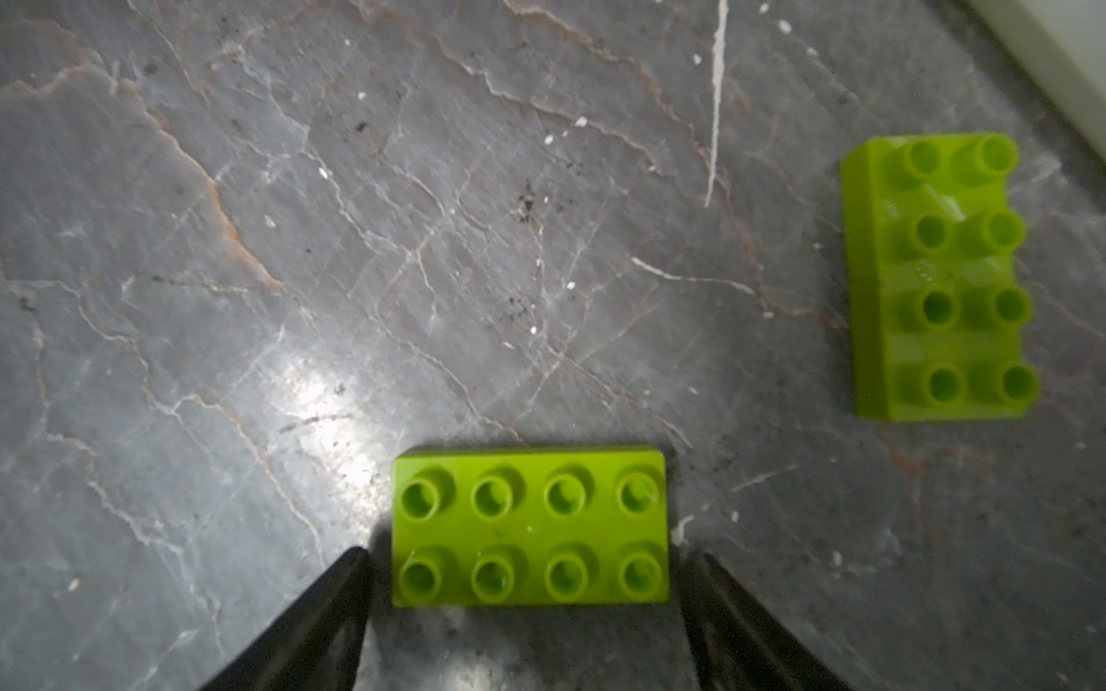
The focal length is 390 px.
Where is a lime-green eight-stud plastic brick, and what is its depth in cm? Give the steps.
Position in the image: (935, 234)
Opposite edges: (931, 136), (949, 419)
Apparent size = √((949 - 931)² + (419 - 136)²) = 284 px
Real size ≈ 6.1 cm
Distance from the camera = focal length · real size / apparent size = 390 · 6.1 / 284 = 8.4 cm
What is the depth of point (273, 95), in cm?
10.5
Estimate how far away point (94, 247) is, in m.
0.104
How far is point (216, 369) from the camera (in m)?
0.102
